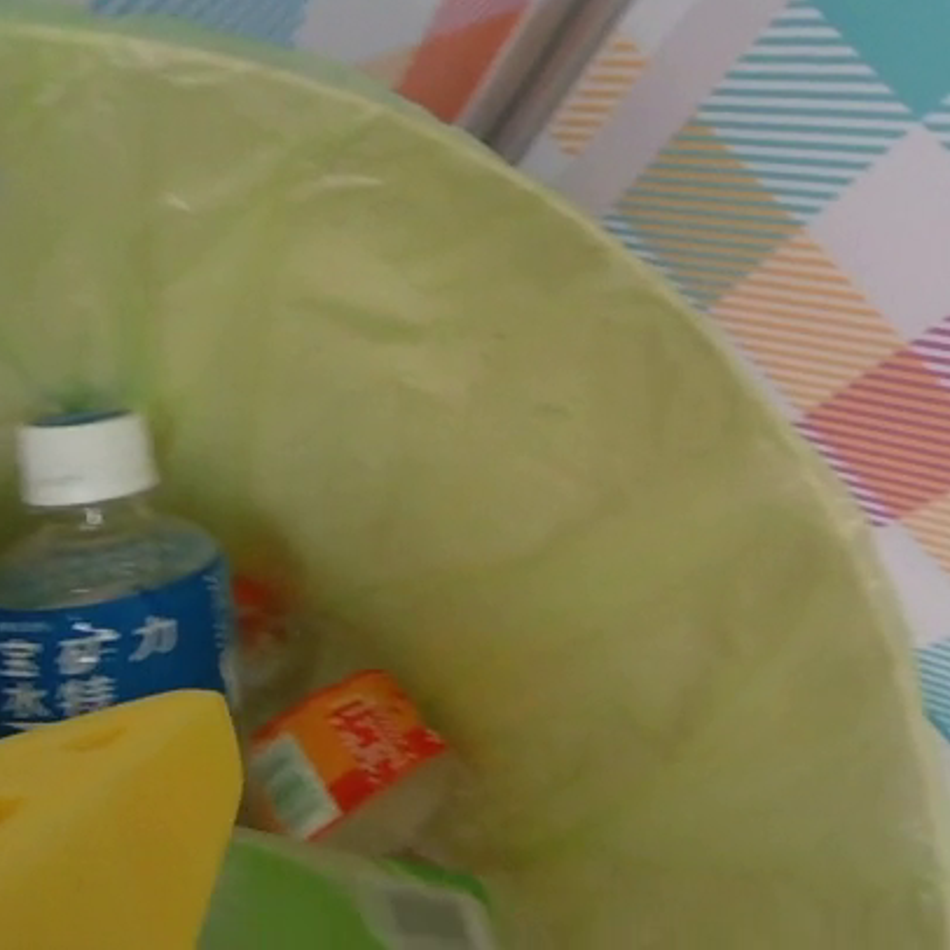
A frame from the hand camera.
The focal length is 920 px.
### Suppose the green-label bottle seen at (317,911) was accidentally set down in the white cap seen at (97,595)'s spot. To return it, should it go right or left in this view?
right

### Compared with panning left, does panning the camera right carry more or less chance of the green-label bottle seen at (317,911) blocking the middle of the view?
less

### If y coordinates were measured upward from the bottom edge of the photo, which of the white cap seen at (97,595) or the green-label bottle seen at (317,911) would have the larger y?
the white cap

